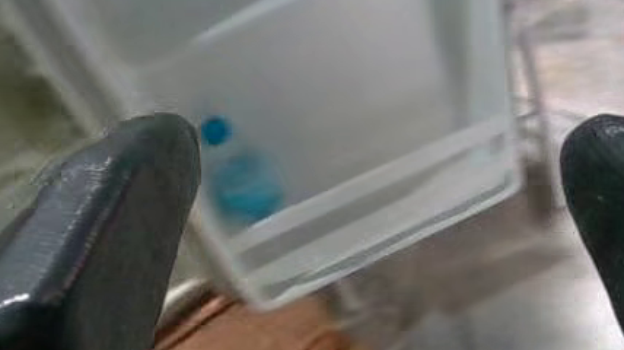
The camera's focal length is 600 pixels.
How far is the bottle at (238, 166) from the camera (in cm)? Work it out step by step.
True size ≈ 6.3 cm
Edges: (209, 181), (262, 155)
Size in the image = √((262 − 209)² + (181 − 155)²) = 59 px
Depth = focal length × true size ÷ size in the image = 600 × 6.3 ÷ 59 = 64.1 cm
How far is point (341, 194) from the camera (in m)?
0.677
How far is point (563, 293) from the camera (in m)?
0.882
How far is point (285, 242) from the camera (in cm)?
67.9
